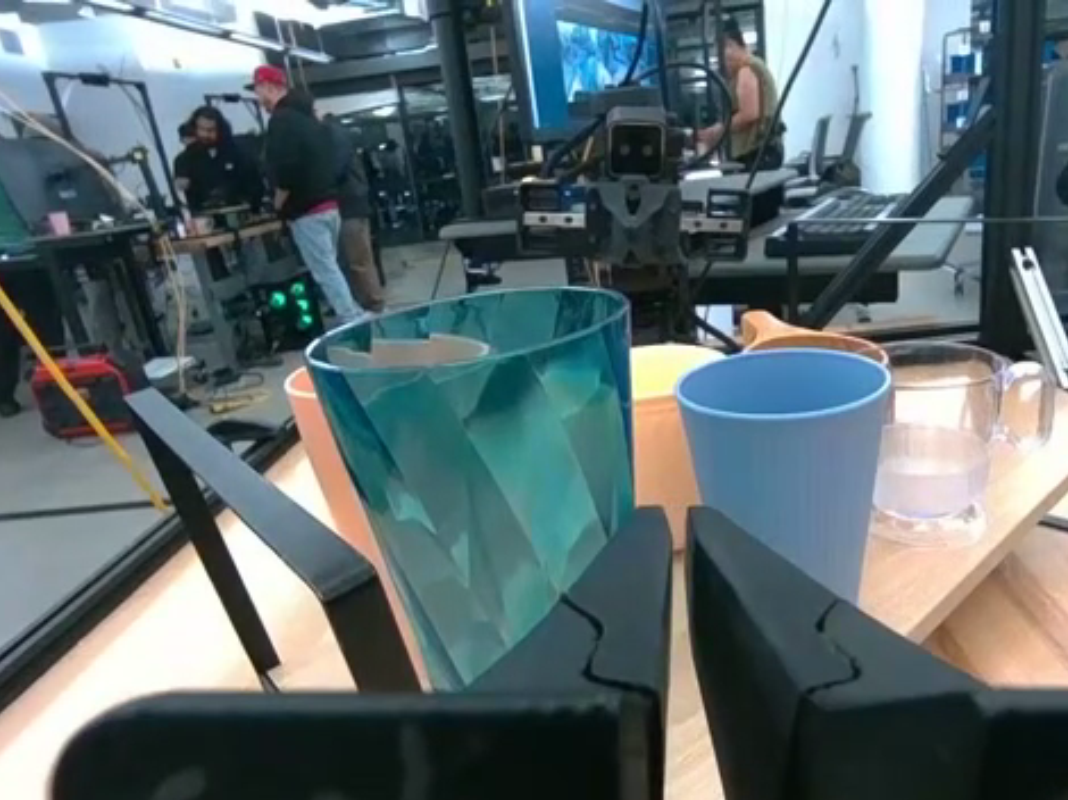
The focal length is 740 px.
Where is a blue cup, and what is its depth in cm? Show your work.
Position in the image: (773, 462)
Endpoints: (691, 453), (873, 480)
Apparent size = √((873 − 691)² + (480 − 453)²) = 184 px
Actual size ≈ 6.8 cm
Depth = focal length × actual size / apparent size = 740 × 6.8 / 184 = 27.3 cm
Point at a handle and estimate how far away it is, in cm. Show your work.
Position in the image: (1025, 385)
Endpoints: (1022, 447), (1031, 363)
Apparent size = √((1031 − 1022)² + (447 − 363)²) = 84 px
Actual size ≈ 4.2 cm
Depth = focal length × actual size / apparent size = 740 × 4.2 / 84 = 37.0 cm
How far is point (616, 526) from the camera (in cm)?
20.8
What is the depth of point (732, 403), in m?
0.32
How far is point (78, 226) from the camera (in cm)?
386.4
